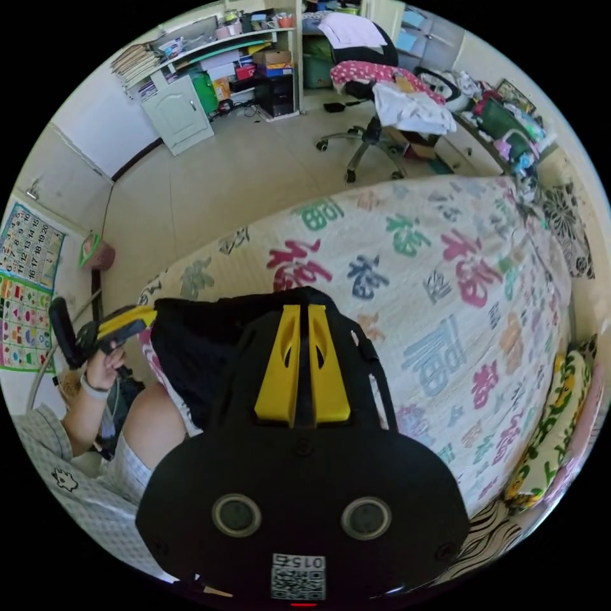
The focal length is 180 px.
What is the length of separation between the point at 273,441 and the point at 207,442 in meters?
0.022

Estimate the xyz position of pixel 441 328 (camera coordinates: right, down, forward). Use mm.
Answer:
(213, 31, 237)

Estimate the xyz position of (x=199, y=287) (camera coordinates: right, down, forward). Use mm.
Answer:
(-168, -34, 247)

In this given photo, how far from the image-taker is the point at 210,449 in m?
0.041

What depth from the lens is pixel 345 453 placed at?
43mm

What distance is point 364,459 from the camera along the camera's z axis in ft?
0.132

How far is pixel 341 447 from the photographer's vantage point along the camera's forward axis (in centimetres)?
4.4

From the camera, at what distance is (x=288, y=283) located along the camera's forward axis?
24.9 cm

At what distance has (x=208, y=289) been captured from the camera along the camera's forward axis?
246 mm

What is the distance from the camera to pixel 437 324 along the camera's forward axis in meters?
0.238

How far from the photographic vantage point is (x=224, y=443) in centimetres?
4.3
